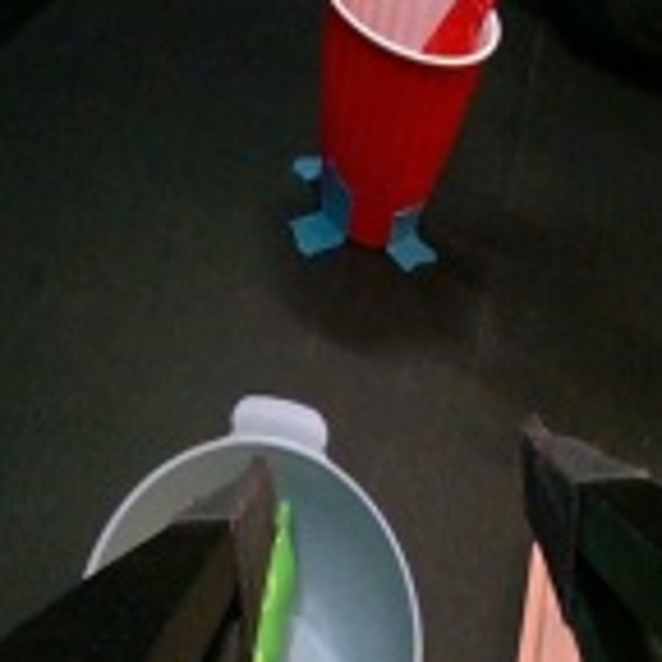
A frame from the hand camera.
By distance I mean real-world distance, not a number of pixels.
Straight-line distance, point (x=222, y=351) to point (x=604, y=131)? Roughly is fine. Say it as you would aloud. Thirty-seven centimetres
What depth does the camera see point (x=222, y=351) at? Roughly is fine. Say it as you would aloud. Forty-one centimetres
Given 60 centimetres, is point (x=618, y=429) nearer the camera than that? Yep
Identify the one closer to the camera: point (x=94, y=25) or point (x=448, y=457). Point (x=448, y=457)
depth from camera for point (x=590, y=62)
Roughly is fine. Say it as you would aloud. Sixty-five centimetres
Report the point-to-point distance between point (x=618, y=429) and point (x=94, y=25). Roughly is fine. Say it as you would aloud. Forty-two centimetres
